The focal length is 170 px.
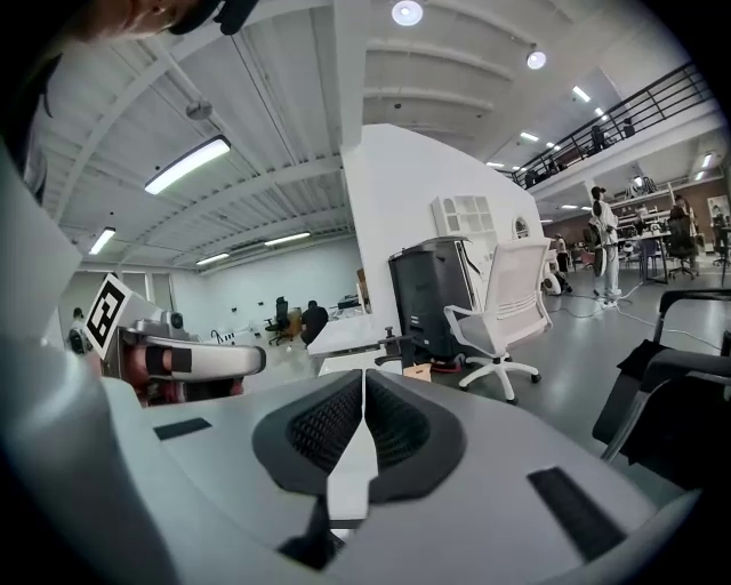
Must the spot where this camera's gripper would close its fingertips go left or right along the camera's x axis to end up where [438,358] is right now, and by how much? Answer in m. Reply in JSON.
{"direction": "right", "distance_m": 0.566}

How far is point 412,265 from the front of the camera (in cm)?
133.5

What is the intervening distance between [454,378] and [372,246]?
1327 millimetres

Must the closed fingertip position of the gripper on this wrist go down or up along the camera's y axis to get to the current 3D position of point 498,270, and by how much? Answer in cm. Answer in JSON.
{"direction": "up", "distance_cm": 12.8}

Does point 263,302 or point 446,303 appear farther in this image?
point 263,302

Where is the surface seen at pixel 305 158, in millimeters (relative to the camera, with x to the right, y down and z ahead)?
(-797, -1693, 1892)

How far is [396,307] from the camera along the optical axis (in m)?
1.663

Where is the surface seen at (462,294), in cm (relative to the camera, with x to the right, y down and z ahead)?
(73.0, 5.1, 122.8)

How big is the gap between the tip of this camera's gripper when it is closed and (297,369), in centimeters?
285.0

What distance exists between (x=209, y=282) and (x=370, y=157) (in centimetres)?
552.7

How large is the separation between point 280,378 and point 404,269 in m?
2.304

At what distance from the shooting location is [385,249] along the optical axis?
1661 mm

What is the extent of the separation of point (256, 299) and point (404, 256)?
464.4 cm

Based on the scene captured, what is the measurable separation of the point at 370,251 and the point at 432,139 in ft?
9.173

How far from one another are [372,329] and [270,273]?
432.0 centimetres

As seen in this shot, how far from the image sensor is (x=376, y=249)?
1.655 meters

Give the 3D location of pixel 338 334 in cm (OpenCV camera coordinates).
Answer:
(-20.3, 34.1, 123.4)

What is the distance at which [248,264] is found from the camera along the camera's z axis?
4.399m

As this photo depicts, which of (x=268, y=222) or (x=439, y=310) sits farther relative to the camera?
(x=268, y=222)

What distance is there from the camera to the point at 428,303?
1249 mm

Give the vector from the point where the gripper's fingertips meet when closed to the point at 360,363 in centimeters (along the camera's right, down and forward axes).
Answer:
(-2.1, 29.6, 64.5)

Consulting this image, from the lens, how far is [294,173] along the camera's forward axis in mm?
1969

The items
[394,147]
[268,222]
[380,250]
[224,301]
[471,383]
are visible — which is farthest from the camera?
[224,301]

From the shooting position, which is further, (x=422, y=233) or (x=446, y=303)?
(x=422, y=233)

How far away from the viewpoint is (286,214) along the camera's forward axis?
3350 millimetres

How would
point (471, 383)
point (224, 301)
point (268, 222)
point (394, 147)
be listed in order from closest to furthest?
point (471, 383), point (394, 147), point (268, 222), point (224, 301)

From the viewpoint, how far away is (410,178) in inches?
96.04
